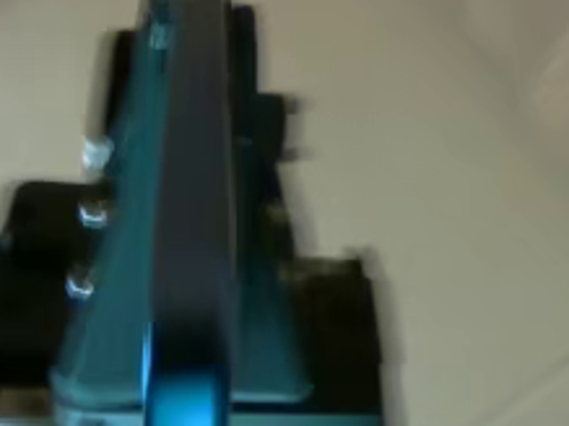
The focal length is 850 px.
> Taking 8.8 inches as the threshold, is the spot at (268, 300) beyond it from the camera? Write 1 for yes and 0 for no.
0
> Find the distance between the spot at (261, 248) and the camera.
Maybe 6.6 inches.
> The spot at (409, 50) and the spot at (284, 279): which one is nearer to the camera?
The spot at (284, 279) is closer to the camera.
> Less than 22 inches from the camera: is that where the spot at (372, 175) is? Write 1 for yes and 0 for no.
0
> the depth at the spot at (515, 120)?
I'd estimate 32.2 inches.
